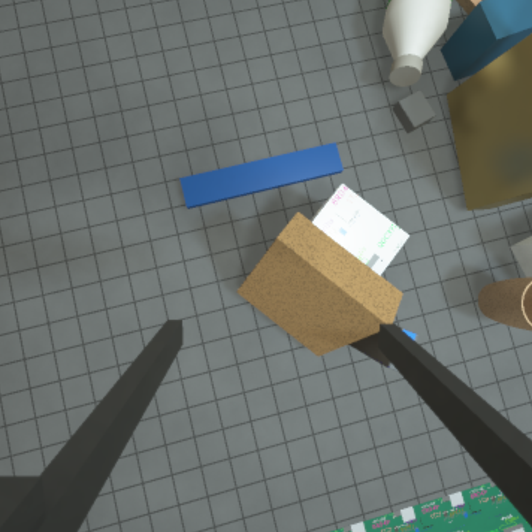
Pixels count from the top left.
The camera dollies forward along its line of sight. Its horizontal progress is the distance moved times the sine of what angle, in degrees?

5

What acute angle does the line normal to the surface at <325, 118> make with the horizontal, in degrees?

90

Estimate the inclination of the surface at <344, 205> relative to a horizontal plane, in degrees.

0

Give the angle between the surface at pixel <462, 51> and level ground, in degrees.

90

